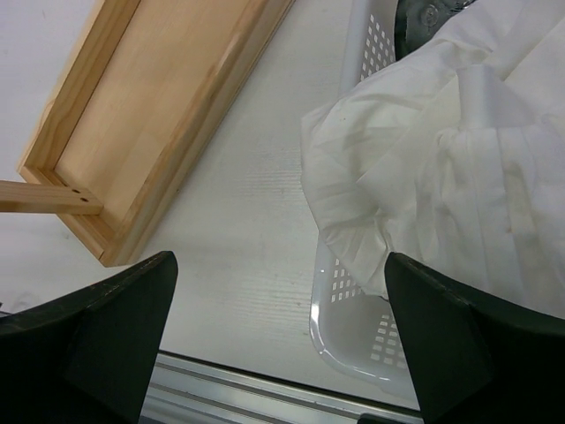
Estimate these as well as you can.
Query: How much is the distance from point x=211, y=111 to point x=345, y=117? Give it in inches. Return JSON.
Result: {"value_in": 9.4}
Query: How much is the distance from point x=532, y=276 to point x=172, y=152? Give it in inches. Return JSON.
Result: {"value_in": 14.4}
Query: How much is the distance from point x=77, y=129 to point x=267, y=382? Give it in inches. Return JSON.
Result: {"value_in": 18.3}
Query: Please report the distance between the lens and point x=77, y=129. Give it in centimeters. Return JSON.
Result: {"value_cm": 53.7}
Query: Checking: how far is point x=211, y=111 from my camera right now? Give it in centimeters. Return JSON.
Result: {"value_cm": 42.3}
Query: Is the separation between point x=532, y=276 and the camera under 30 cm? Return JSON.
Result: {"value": true}
